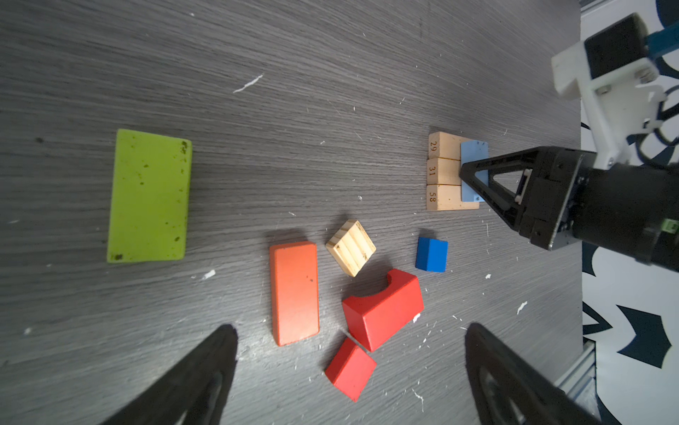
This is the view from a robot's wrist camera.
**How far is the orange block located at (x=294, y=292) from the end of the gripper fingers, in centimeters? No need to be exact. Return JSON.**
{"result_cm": 7}

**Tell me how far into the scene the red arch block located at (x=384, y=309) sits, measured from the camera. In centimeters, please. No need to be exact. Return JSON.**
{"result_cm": 18}

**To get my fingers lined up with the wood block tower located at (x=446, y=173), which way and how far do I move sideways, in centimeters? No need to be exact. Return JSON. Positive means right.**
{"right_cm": 10}

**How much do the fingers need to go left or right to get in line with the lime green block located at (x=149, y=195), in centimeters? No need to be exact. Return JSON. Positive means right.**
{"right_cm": -10}

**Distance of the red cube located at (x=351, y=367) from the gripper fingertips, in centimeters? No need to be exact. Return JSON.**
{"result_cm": 11}

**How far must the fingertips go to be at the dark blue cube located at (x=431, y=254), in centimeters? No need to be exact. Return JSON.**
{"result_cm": 16}

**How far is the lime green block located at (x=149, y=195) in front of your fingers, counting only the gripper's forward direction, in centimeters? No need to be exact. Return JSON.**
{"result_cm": 5}

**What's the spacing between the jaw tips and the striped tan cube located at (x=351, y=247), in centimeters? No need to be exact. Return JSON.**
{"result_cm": 9}

